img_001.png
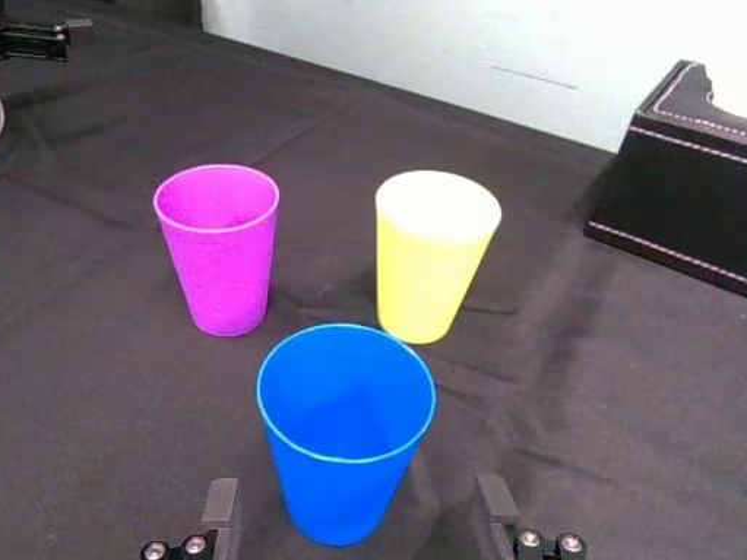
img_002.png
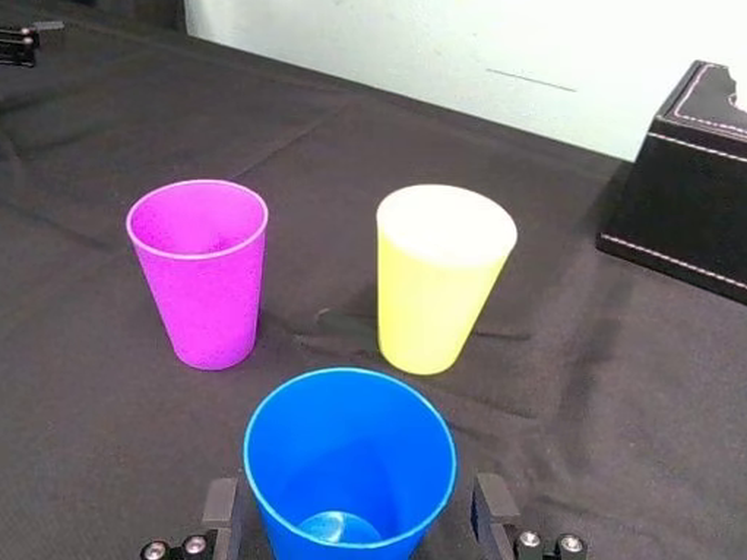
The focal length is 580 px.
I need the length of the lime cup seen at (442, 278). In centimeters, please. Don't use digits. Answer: ten centimetres
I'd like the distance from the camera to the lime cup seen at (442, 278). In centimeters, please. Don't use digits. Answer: twenty-five centimetres
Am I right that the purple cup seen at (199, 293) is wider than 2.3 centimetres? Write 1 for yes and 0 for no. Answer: 1
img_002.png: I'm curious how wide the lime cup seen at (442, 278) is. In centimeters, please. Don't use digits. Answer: five centimetres
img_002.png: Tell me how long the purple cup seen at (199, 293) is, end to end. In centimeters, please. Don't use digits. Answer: ten centimetres
